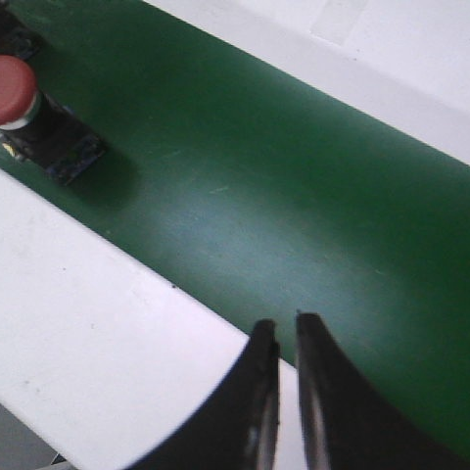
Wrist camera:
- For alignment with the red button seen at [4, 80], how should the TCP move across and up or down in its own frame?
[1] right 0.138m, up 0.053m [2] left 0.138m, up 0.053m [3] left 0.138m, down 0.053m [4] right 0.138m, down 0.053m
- [2] left 0.138m, up 0.053m
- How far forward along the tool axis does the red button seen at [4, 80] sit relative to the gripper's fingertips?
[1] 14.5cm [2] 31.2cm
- [1] 14.5cm
